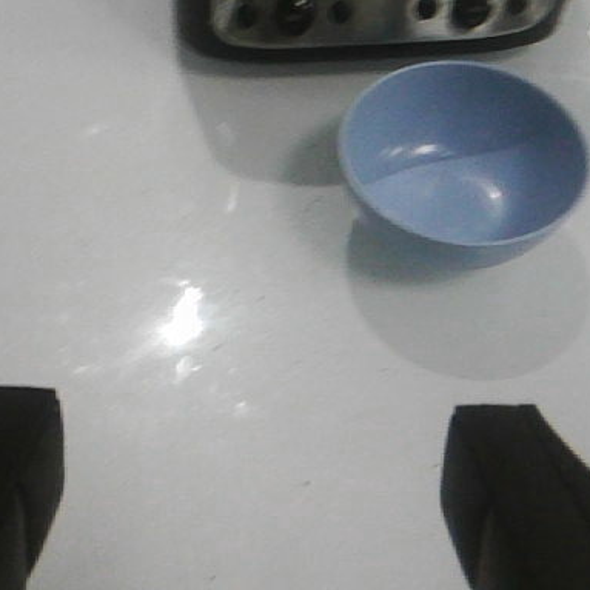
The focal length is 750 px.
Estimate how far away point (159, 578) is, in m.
0.339
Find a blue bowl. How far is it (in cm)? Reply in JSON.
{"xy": [465, 160], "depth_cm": 47.0}
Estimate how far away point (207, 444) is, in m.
0.374
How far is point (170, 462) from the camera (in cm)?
36.9
